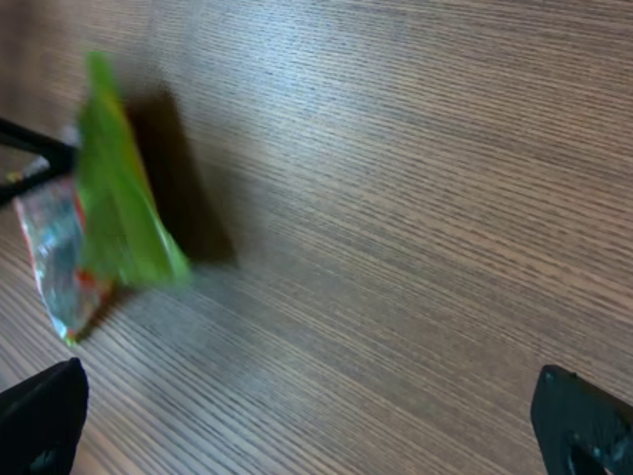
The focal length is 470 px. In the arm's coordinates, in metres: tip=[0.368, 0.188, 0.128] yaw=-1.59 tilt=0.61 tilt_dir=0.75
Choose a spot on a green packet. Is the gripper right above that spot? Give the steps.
Green packet: pixel (132, 255)
Spot straight below the gripper: (438, 289)
Offset right in the picture ≈ -0.186 m
Offset up in the picture ≈ 0.008 m
Picture right, in the arm's axes = (cos(yaw), sin(yaw)) = (cos(-1.59), sin(-1.59)) = (-0.019, -1.000)
Picture up, in the arm's axes = (-sin(yaw), cos(yaw)) = (1.000, -0.019)
Move = offset right × picture right + offset up × picture up = -0.186 × (-0.019, -1.000) + 0.008 × (1.000, -0.019) = (0.012, 0.186) m
Target = tip + move = (0.368, 0.188) + (0.012, 0.186) = (0.380, 0.374) m
Distance to move = √(0.012² + 0.186²) = 0.186 m
Lined up (within 0.02 m)? 0.186 ≥ 0.02, so no
